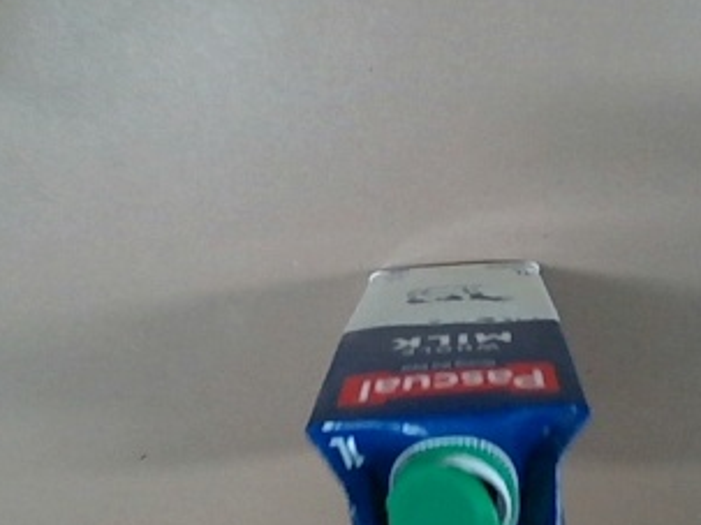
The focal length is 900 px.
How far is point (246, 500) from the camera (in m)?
0.437
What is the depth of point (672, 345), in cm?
41.3
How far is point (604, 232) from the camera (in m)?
0.399
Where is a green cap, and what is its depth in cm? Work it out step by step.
Position in the image: (456, 493)
Endpoints: (387, 515), (517, 515)
Size in pixels = 517 - 387 = 130 px
Physical size ≈ 3.1 cm
Distance from the camera = focal length * physical size / size in pixels = 900 * 3.1 / 130 = 21.5 cm
